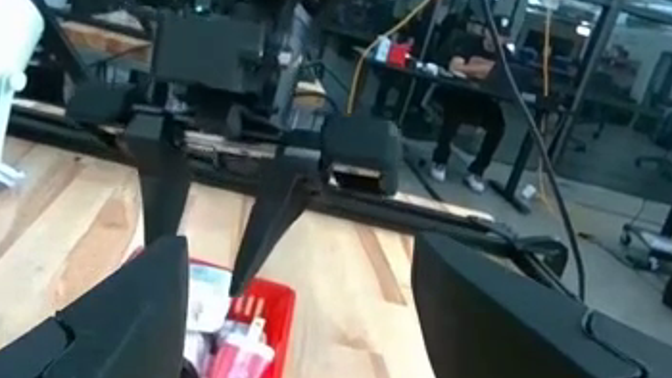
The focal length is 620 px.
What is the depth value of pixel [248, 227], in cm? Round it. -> about 32 cm
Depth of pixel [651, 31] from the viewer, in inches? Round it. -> about 178 in
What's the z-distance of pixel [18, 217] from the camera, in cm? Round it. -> about 53 cm
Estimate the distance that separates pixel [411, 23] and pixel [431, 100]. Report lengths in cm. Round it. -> about 54 cm
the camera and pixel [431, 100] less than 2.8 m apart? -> no
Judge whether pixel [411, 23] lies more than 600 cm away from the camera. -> no
